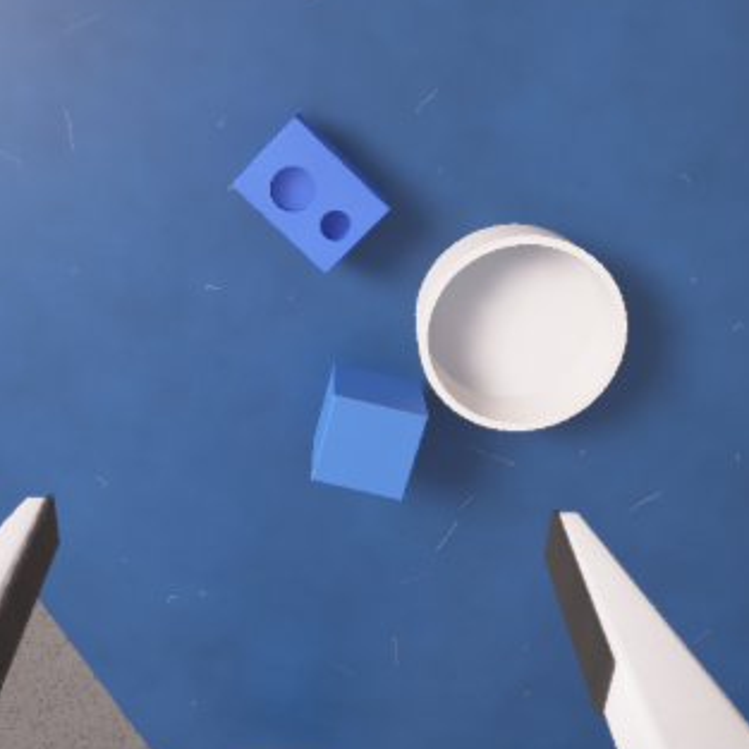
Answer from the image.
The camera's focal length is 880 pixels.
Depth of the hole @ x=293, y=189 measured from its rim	0.8 centimetres
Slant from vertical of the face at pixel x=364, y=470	90°
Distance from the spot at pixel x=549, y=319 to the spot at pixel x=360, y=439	12.5 centimetres
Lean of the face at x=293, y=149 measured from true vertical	90°
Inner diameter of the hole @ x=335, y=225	1.6 centimetres
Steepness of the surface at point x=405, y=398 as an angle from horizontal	90°
